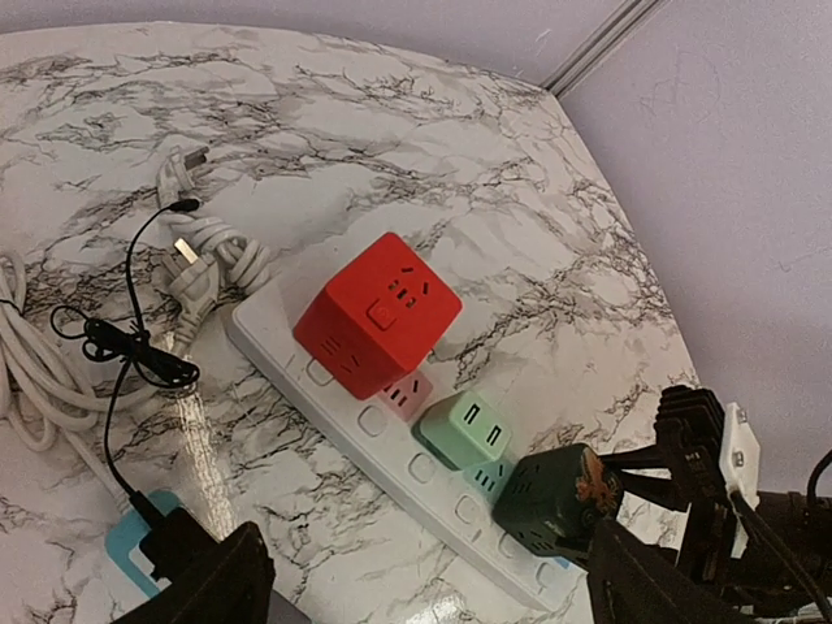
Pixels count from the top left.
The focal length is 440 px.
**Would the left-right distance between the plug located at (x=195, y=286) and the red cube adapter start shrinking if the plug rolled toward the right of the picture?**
yes

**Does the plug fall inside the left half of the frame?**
yes

